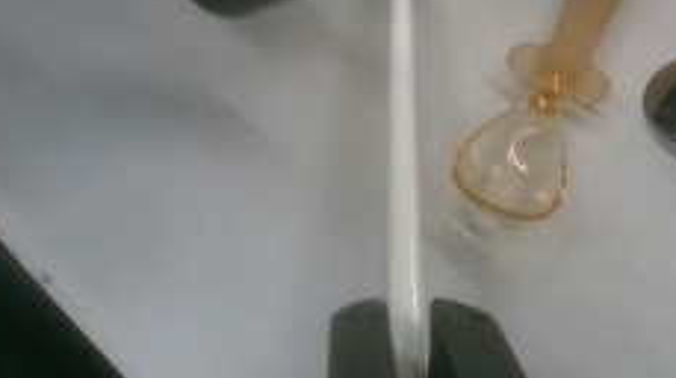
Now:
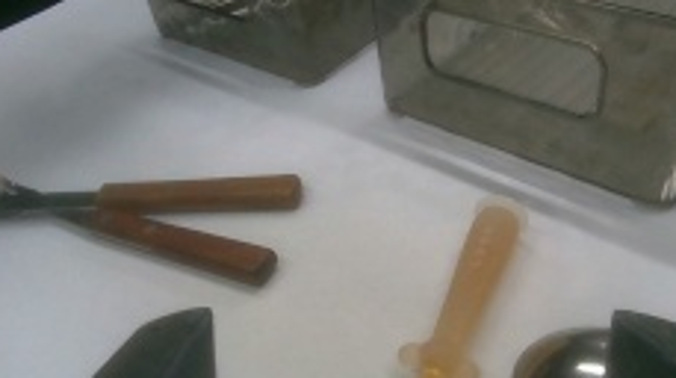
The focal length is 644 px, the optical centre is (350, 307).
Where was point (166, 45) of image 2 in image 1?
out of view
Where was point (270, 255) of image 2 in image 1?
out of view
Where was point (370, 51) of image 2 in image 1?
out of view
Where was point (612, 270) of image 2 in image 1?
out of view
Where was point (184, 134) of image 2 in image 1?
out of view
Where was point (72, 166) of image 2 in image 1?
out of view
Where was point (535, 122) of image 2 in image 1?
out of view
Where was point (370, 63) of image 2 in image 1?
out of view
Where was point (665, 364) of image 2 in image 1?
on the gripper
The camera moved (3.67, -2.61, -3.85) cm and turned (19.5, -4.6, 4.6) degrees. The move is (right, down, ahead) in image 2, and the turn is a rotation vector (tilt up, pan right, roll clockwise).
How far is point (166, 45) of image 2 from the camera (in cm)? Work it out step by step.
In image 1: out of view, so can't triangulate
Depth ≈ 42.0 cm
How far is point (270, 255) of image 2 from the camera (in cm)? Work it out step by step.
In image 1: out of view, so can't triangulate
Depth ≈ 25.8 cm
